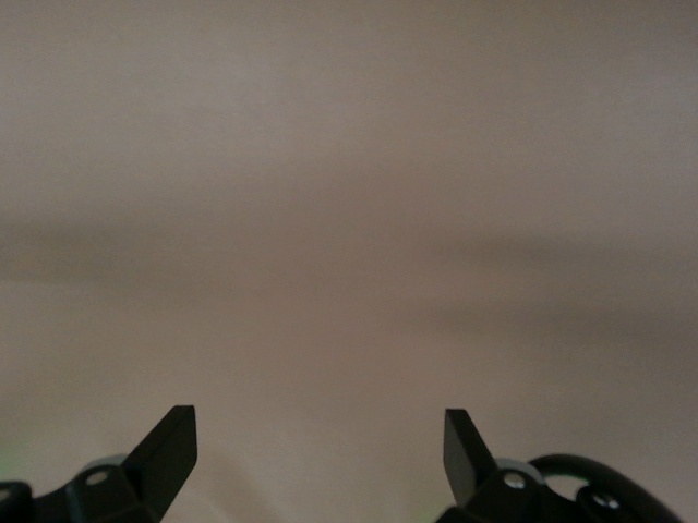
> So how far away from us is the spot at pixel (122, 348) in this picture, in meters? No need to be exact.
The spot at pixel (122, 348) sits about 0.63 meters away.
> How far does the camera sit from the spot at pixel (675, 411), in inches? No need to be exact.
Depth: 22 inches.
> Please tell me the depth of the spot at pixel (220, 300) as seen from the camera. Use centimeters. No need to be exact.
60 centimeters.
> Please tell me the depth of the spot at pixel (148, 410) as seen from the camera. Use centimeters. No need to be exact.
66 centimeters or so.
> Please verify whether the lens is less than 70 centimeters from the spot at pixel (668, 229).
yep
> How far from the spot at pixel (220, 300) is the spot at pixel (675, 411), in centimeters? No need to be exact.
Looks like 63 centimeters.
